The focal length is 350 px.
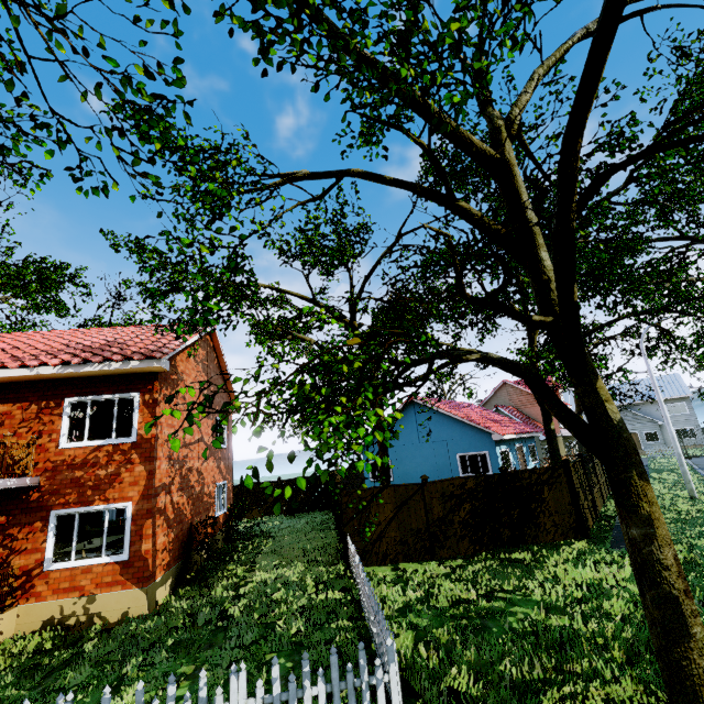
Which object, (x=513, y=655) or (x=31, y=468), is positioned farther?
(x=31, y=468)

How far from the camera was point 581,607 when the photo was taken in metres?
7.41

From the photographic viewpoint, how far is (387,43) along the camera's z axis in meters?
4.45

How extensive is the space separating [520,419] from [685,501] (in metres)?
15.5

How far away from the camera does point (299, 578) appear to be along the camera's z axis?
9.95 meters

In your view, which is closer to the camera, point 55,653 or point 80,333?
point 55,653

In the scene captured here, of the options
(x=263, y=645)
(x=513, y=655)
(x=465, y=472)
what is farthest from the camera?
(x=465, y=472)

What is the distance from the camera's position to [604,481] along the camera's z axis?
64.0 ft

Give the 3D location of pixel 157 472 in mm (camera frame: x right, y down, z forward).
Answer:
(-5585, 3465, 10125)

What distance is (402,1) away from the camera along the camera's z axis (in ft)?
14.4

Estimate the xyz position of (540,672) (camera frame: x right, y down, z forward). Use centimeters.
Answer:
(288, 489, 537)

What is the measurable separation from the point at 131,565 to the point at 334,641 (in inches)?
231

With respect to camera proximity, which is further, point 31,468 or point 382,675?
point 31,468

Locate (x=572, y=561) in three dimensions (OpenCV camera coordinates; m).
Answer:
(6.20, 5.89, 9.90)

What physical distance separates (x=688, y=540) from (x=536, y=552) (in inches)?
185

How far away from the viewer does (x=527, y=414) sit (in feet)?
119

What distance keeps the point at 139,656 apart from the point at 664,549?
30.3 ft

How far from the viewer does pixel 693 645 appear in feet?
12.5

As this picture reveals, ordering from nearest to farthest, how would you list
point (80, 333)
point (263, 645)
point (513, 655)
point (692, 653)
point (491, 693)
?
point (692, 653)
point (491, 693)
point (513, 655)
point (263, 645)
point (80, 333)

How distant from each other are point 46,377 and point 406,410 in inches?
784

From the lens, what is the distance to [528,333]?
17531 mm

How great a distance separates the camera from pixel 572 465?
43.5 feet

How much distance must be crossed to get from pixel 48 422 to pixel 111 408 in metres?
1.93
